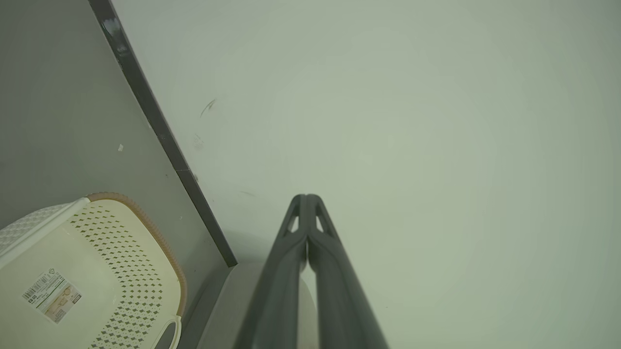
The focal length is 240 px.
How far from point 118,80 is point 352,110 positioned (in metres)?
0.529

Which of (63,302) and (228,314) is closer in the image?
(63,302)

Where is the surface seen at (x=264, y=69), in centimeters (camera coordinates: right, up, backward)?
(-9.4, 20.5, -49.2)

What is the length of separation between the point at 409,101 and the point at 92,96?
64.5cm

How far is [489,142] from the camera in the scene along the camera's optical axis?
19.74 inches

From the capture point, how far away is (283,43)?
1.511 feet

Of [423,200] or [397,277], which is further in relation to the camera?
[397,277]

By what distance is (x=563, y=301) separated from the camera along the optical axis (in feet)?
2.417

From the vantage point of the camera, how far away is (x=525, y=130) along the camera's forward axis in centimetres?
47.2

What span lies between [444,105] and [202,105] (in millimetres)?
539

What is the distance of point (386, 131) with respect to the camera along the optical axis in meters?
0.530

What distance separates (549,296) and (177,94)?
130.1 centimetres

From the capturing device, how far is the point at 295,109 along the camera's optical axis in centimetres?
53.0

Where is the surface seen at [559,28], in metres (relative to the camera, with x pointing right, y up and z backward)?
(0.430, 0.239, -0.368)

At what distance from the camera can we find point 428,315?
891 millimetres

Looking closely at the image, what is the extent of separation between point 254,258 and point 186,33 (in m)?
0.706

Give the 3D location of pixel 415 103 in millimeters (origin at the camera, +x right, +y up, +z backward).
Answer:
(220, 132, -489)

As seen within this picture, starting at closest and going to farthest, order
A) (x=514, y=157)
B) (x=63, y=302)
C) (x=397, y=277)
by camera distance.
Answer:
(x=63, y=302) < (x=514, y=157) < (x=397, y=277)

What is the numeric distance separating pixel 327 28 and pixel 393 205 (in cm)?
45.9

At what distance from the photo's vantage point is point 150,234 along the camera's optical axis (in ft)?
1.317

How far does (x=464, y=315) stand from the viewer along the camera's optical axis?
86.7 cm

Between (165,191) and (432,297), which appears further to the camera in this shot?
(432,297)

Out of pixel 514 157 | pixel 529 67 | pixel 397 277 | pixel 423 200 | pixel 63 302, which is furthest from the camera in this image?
pixel 397 277
